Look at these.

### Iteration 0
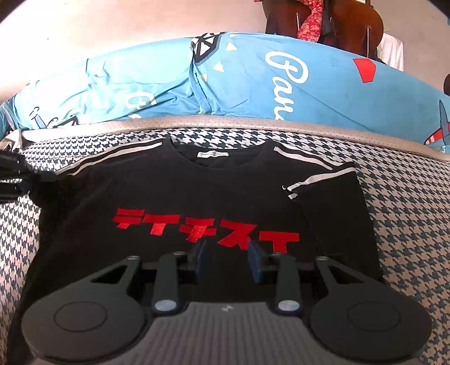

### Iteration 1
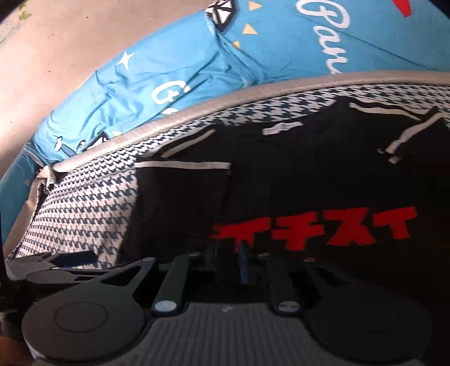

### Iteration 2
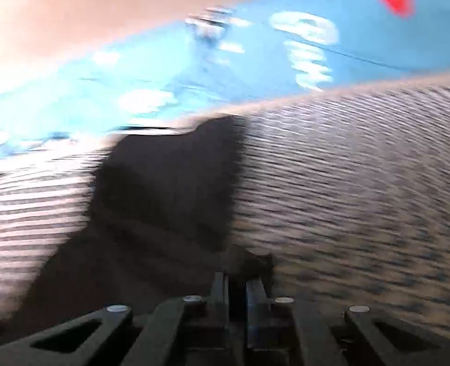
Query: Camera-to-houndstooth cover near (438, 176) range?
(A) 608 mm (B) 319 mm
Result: (B)
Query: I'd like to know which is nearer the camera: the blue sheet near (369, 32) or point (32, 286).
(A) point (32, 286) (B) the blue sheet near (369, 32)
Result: (A)
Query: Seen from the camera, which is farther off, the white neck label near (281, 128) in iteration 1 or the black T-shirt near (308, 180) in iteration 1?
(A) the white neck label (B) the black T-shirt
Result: (A)
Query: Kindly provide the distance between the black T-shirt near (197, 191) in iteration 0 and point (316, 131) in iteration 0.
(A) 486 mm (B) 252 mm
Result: (B)
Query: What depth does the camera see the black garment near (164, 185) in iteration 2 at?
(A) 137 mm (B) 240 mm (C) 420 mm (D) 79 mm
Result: (C)
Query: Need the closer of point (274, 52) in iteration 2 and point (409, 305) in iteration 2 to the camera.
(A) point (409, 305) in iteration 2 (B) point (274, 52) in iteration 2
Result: (A)
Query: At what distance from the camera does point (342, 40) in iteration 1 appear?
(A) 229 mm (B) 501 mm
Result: (A)
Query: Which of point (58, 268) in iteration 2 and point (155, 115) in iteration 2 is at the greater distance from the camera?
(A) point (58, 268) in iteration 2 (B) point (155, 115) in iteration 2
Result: (B)
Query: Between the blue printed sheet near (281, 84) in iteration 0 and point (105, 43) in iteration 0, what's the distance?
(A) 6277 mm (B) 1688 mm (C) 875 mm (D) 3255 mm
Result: (C)
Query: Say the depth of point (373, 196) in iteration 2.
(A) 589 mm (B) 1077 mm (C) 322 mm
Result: (C)
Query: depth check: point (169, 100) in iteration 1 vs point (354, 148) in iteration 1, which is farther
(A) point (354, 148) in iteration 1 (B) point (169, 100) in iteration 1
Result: (B)
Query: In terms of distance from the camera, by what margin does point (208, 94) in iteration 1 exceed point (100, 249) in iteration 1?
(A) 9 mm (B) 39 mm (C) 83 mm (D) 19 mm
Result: (C)
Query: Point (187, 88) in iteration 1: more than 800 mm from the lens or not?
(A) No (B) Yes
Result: (A)
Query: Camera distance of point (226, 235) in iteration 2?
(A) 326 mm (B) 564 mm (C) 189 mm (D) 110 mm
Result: (A)
